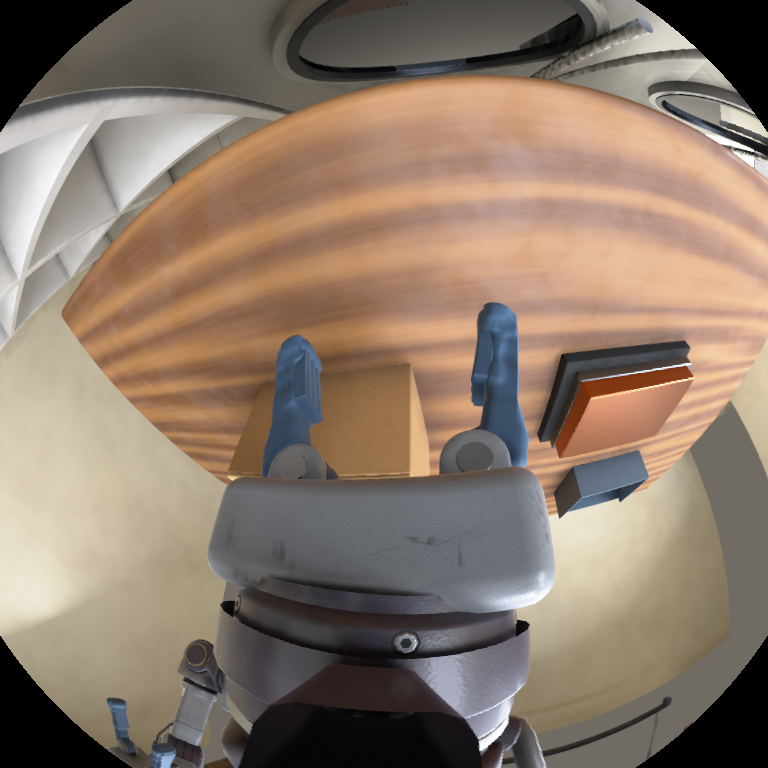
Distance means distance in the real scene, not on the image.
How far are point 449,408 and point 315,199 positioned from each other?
21.9cm

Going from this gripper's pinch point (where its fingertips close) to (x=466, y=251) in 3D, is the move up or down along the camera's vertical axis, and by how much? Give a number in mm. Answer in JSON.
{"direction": "up", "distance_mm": 63}

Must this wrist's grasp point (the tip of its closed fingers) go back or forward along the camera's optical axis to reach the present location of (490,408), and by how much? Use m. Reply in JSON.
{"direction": "back", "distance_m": 0.047}

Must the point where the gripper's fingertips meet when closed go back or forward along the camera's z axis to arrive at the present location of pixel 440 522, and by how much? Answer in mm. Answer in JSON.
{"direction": "back", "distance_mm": 80}

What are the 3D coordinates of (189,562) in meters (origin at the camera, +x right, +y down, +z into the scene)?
(-1.238, 1.137, 1.192)

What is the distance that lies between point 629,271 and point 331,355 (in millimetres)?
259

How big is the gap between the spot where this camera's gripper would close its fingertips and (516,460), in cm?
7.7

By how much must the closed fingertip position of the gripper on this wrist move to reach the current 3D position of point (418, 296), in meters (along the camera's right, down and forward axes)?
(0.020, -0.040, 0.064)

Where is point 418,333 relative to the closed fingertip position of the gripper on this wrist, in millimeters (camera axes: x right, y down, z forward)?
(22, -17, 87)

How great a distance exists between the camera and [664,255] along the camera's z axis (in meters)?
0.122

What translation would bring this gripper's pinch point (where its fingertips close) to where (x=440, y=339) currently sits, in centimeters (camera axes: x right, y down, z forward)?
(4.0, -1.3, 9.0)

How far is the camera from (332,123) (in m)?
0.103

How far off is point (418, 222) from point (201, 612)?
2.244 m

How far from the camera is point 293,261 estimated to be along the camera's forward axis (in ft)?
0.555

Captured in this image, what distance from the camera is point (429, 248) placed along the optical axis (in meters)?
0.159

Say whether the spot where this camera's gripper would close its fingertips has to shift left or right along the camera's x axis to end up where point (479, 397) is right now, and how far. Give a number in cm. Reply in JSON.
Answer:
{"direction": "right", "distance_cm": 2.8}

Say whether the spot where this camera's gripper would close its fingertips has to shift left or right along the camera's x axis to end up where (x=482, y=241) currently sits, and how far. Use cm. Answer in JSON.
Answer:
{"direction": "right", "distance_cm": 5.8}

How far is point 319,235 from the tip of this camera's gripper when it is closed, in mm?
93

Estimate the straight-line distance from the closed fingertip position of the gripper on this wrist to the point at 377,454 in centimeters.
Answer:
8.8

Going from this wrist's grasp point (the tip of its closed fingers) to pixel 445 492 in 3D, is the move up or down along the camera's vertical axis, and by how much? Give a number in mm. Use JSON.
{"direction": "down", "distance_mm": 40}
